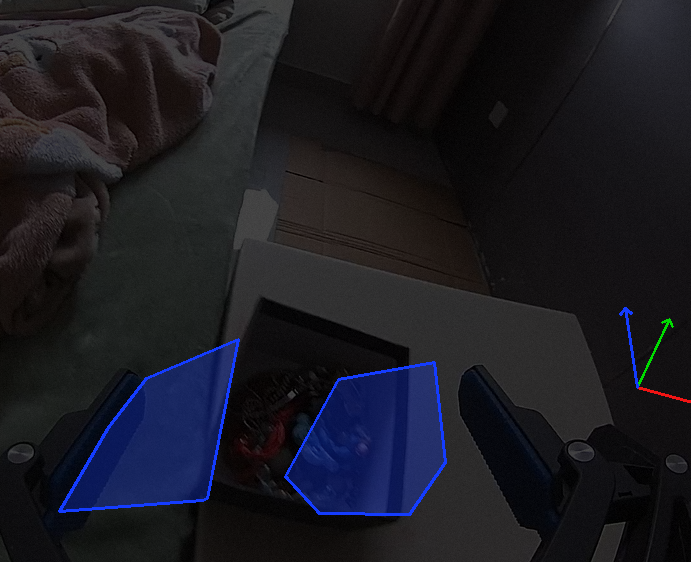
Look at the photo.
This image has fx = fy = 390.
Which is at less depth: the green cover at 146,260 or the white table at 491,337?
the green cover
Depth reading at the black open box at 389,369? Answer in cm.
26cm
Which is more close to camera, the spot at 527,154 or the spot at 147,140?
the spot at 147,140
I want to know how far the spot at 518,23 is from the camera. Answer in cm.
121cm
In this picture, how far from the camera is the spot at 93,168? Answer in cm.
25cm
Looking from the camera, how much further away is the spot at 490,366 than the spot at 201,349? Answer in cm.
10cm
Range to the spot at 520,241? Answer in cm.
112cm
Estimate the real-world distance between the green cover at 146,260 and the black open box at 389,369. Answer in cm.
20cm
